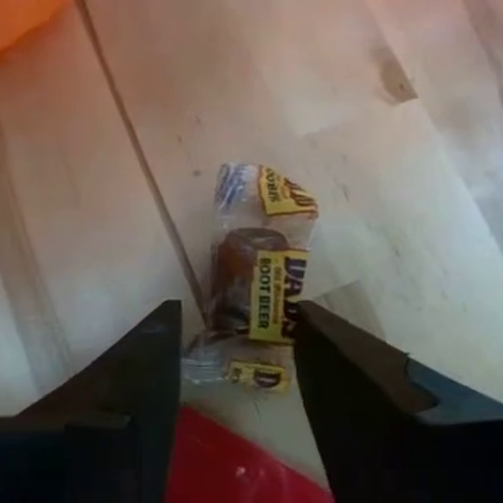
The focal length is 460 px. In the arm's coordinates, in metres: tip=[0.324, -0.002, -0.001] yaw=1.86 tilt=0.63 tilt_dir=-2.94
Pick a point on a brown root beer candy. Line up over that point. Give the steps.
Brown root beer candy: pixel (252, 284)
Going straight down, the gripper lands at: (249, 327)
Gap right in the image ≈ -0.001 m
Gap up in the image ≈ 0.009 m
Image right, in the arm's axes = (cos(yaw), sin(yaw)) = (cos(1.86), sin(1.86)) = (-0.285, 0.958)
Image up, in the arm's axes = (-sin(yaw), cos(yaw)) = (-0.958, -0.285)
Move = gap right × image right + gap up × image up = -0.001 × (-0.285, 0.958) + 0.009 × (-0.958, -0.285) = (-0.008, -0.004) m
New position = tip + move = (0.324, -0.002) + (-0.008, -0.004) = (0.316, -0.006) m
Distance to move = √((-0.008)² + (-0.004)²) = 0.009 m
Already lined up (within 0.02 m)? 0.009 < 0.02, so yes
